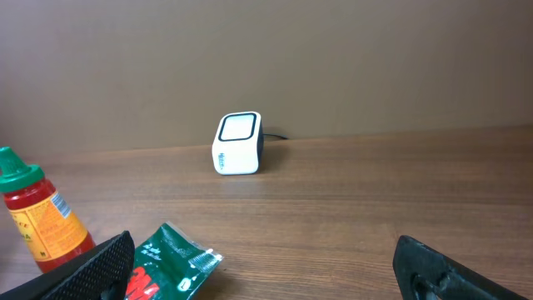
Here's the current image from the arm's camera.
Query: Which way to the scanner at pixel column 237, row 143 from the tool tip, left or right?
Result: Left
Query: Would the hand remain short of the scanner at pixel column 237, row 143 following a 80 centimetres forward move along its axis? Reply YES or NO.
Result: NO
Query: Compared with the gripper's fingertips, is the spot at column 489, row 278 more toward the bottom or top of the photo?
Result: Bottom
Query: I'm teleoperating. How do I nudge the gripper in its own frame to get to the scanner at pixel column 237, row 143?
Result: 5.3 centimetres left, 13.4 centimetres down and 40.2 centimetres forward
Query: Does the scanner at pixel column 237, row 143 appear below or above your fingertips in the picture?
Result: Above
